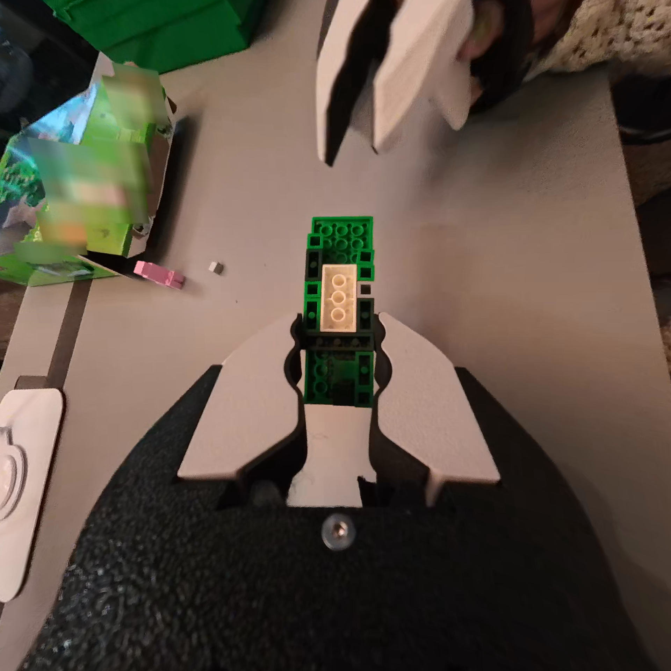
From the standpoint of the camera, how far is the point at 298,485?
207 mm

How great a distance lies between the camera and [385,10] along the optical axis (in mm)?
135

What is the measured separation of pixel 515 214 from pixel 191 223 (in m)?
0.327

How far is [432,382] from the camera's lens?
87 millimetres

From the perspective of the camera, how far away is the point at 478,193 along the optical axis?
0.202m

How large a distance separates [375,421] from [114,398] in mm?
355

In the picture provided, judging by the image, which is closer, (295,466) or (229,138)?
(295,466)

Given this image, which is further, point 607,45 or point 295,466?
point 607,45

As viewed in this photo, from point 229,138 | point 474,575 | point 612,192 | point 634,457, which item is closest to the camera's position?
point 474,575

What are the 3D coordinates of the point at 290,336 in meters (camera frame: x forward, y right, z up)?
(0.109, -0.017, 0.000)

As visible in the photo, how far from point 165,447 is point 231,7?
1.562 feet

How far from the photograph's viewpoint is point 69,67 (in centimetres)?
218.8

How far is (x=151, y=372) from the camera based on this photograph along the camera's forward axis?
300 mm

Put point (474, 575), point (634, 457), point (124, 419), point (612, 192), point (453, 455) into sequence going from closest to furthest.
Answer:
point (474, 575), point (453, 455), point (634, 457), point (612, 192), point (124, 419)

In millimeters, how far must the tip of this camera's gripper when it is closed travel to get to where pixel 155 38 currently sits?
529

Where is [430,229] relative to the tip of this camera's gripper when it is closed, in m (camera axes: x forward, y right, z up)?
(0.067, 0.071, 0.071)

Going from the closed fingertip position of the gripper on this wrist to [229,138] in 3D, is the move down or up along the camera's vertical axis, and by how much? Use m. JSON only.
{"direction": "up", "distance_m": 0.227}

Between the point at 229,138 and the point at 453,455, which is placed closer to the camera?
the point at 453,455

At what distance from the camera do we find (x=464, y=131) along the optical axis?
0.217 meters

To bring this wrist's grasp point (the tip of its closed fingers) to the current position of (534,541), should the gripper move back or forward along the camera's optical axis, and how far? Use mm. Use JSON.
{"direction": "back", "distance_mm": 92}

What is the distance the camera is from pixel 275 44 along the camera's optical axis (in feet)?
1.123

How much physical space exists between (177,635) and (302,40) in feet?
1.560

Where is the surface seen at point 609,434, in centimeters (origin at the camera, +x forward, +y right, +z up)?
(14.6, 14.2, -5.1)

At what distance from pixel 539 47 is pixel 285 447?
0.276 metres

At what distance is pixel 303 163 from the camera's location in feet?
0.916

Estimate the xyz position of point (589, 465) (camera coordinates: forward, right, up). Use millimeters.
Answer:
(147, 132, -68)

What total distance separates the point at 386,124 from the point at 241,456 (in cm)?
13.2
